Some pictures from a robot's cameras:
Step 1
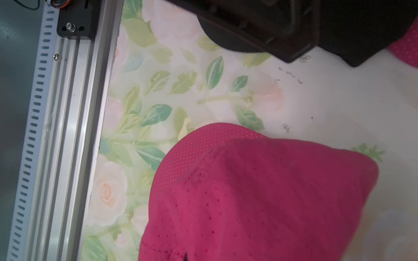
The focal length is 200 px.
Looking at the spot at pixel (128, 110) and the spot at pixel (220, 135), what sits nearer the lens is the spot at pixel (220, 135).
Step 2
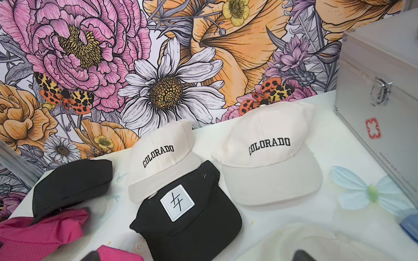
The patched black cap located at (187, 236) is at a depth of 0.321 metres.
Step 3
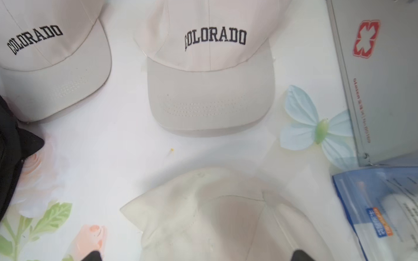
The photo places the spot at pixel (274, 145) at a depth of 0.252 metres.
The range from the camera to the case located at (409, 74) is 0.180 metres.
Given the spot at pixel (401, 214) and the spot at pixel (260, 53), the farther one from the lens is the spot at pixel (260, 53).
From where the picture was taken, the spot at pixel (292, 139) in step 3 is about 0.252 metres away.
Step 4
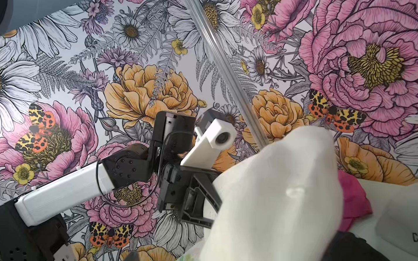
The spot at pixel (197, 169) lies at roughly 0.269 metres from the camera.
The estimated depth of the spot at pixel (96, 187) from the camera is 0.328 metres.
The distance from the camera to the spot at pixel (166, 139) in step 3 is 0.264 metres.
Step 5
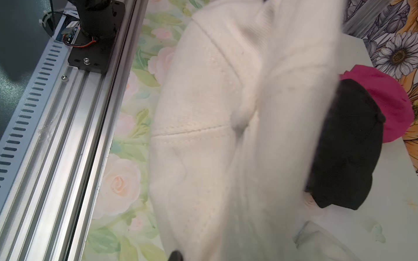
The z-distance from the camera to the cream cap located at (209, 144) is 0.103 metres.
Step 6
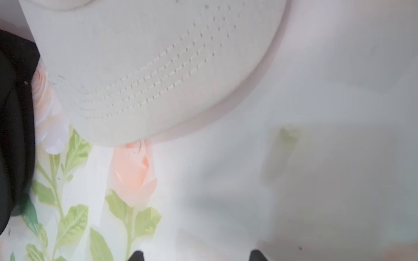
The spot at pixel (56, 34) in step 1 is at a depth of 0.315 metres.
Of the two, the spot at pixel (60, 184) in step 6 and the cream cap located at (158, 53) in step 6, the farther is the spot at pixel (60, 184) in step 6.
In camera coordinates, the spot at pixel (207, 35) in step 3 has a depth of 0.251 metres.
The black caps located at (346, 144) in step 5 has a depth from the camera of 0.313 metres.
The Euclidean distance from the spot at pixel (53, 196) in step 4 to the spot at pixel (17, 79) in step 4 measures 0.528 metres.
